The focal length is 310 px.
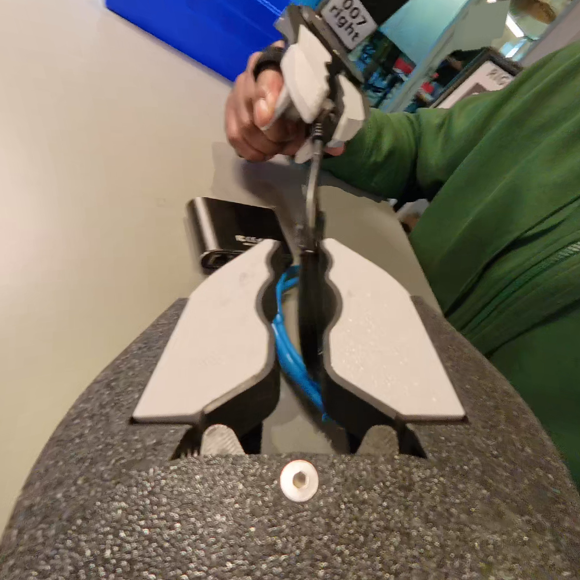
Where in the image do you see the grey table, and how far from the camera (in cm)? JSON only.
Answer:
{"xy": [50, 137], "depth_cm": 21.6}

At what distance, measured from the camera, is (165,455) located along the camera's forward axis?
0.060 m

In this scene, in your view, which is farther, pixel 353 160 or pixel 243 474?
pixel 353 160

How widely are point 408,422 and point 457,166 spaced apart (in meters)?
0.432

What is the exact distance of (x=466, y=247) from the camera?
33.8 cm

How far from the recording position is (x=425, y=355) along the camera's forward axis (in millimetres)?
76

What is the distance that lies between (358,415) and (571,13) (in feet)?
9.285

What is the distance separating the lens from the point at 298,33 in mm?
192

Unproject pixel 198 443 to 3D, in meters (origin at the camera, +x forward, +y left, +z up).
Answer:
(0.067, 0.018, -0.031)

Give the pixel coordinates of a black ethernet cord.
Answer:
[311,315]

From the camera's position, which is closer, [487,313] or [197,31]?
[487,313]

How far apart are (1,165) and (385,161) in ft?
1.266

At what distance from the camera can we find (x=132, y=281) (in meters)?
0.188

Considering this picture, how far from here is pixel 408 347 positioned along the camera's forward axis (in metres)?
0.078

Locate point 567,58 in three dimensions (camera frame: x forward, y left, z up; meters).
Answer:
(0.302, -0.295, 0.246)

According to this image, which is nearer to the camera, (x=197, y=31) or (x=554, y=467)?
(x=554, y=467)

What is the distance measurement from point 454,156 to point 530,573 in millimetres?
450

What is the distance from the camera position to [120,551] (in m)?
0.046

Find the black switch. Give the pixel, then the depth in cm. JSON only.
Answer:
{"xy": [236, 226], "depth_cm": 22.8}

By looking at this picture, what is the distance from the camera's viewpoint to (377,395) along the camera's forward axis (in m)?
0.068
